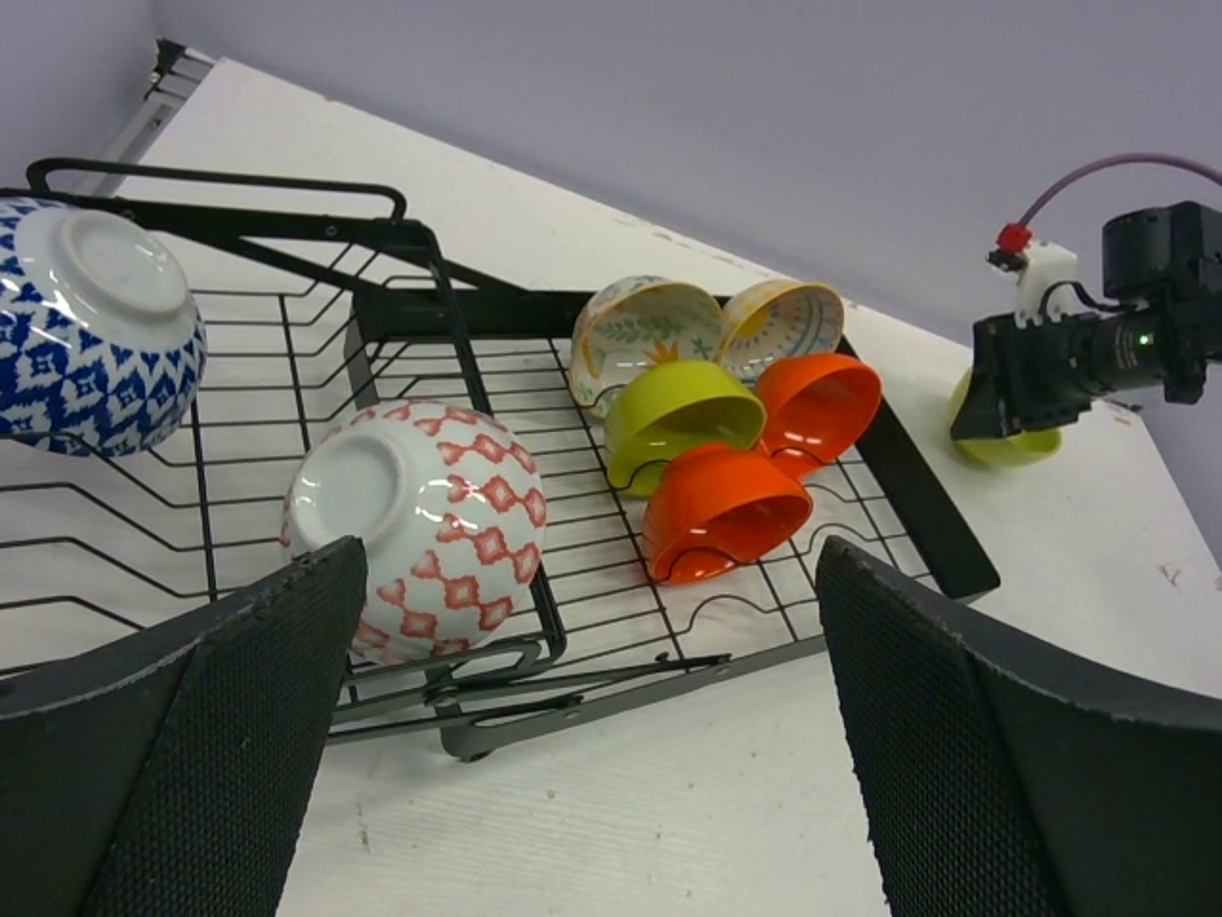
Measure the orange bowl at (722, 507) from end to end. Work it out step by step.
Actual size: about 9.6 cm
Edges: (643, 536), (792, 477)
Size in the image = sqrt((792 - 643)^2 + (536 - 477)^2) = 160 px
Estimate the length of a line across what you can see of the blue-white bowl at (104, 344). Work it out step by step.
Actual size: about 9.5 cm
Edges: (103, 213), (103, 453)
Size in the image = 453 - 213 = 240 px
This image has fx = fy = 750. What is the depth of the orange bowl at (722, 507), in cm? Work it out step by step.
Distance = focal length * actual size / size in the image = 750 * 9.6 / 160 = 45.0 cm
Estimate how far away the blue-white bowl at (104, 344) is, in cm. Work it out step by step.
Distance = focal length * actual size / size in the image = 750 * 9.5 / 240 = 29.7 cm
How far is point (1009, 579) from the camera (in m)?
0.650
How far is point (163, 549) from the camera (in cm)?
38.4
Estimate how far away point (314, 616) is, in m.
0.128
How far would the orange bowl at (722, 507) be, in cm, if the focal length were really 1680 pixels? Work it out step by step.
Distance = focal length * actual size / size in the image = 1680 * 9.6 / 160 = 100.8 cm
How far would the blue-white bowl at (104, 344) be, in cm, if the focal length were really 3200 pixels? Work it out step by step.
Distance = focal length * actual size / size in the image = 3200 * 9.5 / 240 = 126.7 cm
